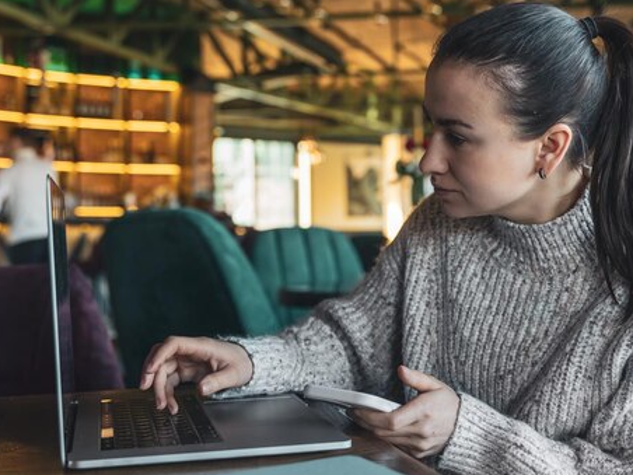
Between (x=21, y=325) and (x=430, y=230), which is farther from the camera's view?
(x=21, y=325)

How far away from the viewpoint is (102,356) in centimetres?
175

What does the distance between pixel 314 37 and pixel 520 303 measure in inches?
485

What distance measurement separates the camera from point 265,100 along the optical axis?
51.4 feet

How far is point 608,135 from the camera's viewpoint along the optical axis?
122 cm

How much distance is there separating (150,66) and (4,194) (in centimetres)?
553

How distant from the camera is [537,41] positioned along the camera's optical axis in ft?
3.93

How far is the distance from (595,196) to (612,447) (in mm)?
298

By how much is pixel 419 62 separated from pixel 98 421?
13.6 metres

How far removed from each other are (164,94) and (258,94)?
3.03 m

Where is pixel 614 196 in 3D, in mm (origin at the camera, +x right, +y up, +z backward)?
(353, 48, -1180)

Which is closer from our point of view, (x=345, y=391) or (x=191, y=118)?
(x=345, y=391)

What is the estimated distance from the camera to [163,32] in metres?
12.3

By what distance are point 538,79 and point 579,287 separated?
26cm

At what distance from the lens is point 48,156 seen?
274 inches

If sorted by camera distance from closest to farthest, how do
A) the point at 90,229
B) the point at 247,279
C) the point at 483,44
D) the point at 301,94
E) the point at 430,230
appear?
the point at 483,44 < the point at 430,230 < the point at 247,279 < the point at 90,229 < the point at 301,94

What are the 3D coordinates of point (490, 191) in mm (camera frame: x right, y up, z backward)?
(207, 55, -1188)

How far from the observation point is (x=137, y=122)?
11.9 metres

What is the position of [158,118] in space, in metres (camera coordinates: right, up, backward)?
(-1.88, 1.42, -12.09)

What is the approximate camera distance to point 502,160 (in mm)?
1182

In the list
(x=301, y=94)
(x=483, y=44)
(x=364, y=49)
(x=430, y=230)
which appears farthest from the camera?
(x=301, y=94)

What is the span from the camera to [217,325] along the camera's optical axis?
2218mm

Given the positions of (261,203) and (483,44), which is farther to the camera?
(261,203)
